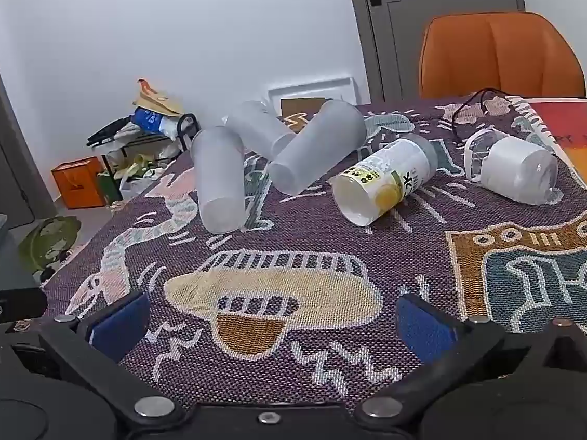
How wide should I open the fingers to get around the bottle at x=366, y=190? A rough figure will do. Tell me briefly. Something like 58 mm.
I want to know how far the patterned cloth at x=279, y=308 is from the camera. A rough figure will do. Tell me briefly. That's 333 mm.
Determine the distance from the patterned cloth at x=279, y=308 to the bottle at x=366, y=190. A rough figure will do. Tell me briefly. 141 mm or so.
